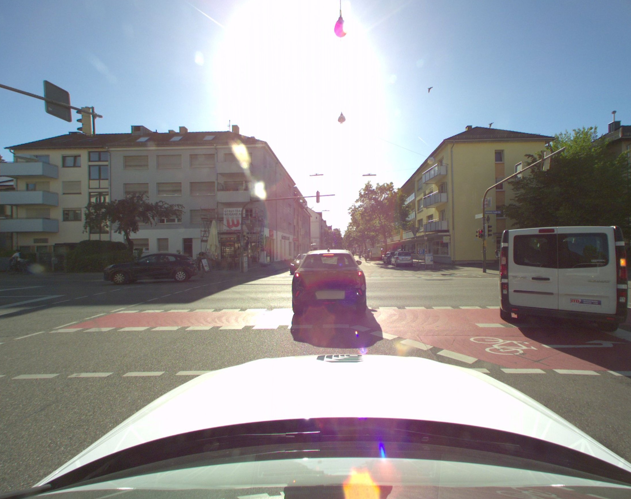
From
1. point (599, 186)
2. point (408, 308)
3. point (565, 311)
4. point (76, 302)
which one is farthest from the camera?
point (599, 186)

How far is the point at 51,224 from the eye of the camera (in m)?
30.0

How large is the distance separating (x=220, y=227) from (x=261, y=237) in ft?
13.1

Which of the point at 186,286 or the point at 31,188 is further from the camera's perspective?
the point at 31,188

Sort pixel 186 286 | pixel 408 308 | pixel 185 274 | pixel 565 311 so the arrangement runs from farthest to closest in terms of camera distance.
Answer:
pixel 185 274 > pixel 186 286 > pixel 408 308 > pixel 565 311

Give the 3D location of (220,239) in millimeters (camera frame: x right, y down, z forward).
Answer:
(-8853, -926, 27028)

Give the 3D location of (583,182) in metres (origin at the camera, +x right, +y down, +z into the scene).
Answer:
(20.19, -5.00, 19.36)

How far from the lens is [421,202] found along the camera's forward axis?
121 feet

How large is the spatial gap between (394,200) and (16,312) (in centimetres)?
3134

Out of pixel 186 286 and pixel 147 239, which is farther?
pixel 147 239

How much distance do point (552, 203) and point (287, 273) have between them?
20437 mm

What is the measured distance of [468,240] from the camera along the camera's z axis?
26.3 m

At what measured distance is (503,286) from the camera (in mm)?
5178

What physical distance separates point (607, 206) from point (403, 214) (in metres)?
20.2

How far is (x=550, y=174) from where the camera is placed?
21.1m

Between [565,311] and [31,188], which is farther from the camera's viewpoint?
[31,188]

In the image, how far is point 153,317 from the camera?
6972 mm

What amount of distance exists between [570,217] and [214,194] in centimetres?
3006

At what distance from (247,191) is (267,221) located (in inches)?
143

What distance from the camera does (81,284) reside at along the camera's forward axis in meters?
15.2

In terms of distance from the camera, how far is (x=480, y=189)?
26.2 metres

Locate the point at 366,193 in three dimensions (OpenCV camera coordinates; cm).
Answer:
(685, -718, 3567)

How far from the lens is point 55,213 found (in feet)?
100
